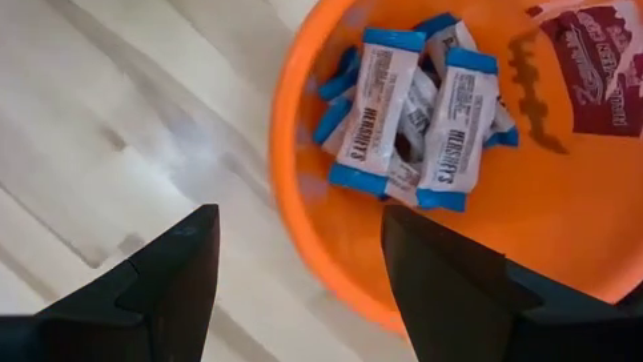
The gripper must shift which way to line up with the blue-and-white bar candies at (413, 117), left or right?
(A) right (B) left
A
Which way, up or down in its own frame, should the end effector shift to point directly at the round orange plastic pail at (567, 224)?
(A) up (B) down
B
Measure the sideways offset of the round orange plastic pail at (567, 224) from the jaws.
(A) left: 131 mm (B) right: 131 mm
B
